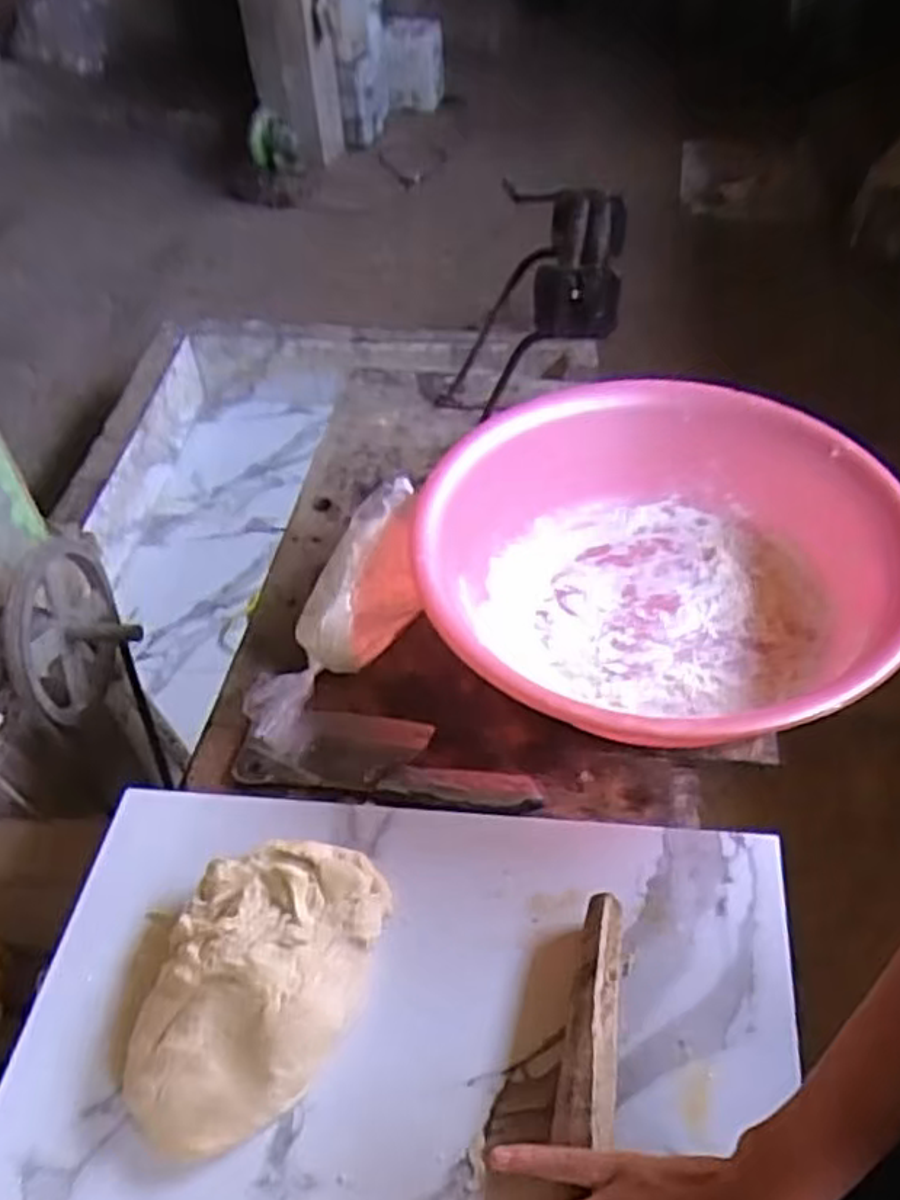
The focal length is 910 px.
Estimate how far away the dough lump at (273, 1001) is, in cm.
58.0
